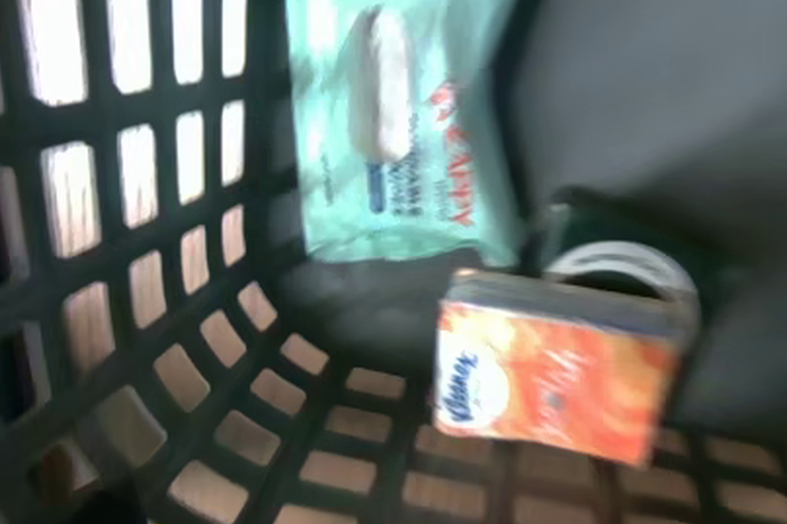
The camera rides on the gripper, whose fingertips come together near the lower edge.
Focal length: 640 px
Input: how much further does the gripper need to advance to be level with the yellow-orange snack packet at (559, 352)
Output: Roughly 100 millimetres.
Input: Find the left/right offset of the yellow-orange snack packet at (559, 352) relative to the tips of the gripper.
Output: Best guess: 24 millimetres to the right.
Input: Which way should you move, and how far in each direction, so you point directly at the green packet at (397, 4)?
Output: 23 millimetres to the left and 67 millimetres up to line up with the green packet at (397, 4).
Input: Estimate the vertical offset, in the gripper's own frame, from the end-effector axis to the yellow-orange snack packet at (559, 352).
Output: In the gripper's frame, the vertical correction needed to align with the yellow-orange snack packet at (559, 352) is 31 millimetres down.
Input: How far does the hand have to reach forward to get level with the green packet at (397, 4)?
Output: About 122 millimetres, forward only.
